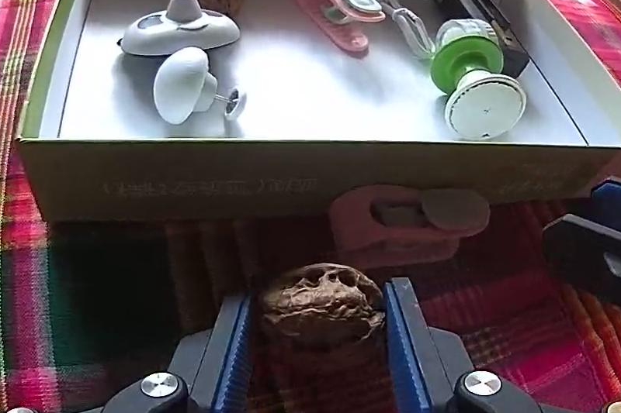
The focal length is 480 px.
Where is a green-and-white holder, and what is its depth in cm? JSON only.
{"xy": [473, 80], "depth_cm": 17.1}
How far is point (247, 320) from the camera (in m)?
0.104
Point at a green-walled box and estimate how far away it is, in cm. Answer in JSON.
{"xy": [318, 177], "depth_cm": 13.1}
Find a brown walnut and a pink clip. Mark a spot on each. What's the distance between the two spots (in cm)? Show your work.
Brown walnut: pixel (322, 304), depth ≈ 10.5 cm
Pink clip: pixel (407, 223), depth ≈ 13.6 cm
Gap across the image ≈ 2.9 cm
Depth gap = 13.6 − 10.5 = 3.1 cm
Total distance = √(gap across the image² + depth gap²) = √(2.9² + 3.1²) = 4.2 cm
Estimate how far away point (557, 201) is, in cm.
18.8
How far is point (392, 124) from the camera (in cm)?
18.7
